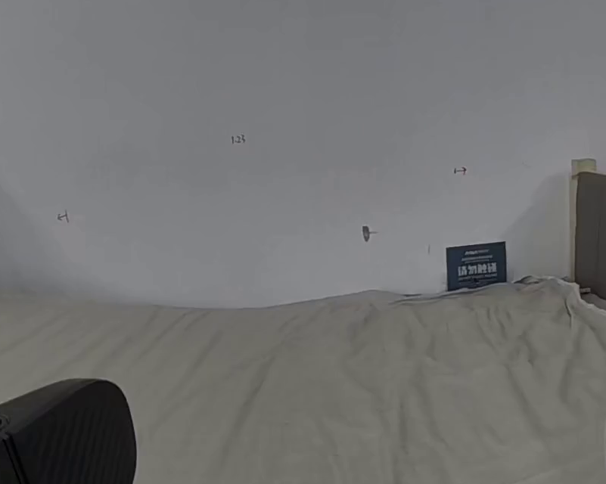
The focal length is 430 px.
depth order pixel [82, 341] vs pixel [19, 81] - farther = Pixel [19, 81]
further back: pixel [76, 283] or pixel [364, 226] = Pixel [76, 283]
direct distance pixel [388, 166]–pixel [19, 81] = 127cm
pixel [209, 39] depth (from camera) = 111cm
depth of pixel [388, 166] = 113cm
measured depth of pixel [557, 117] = 102cm
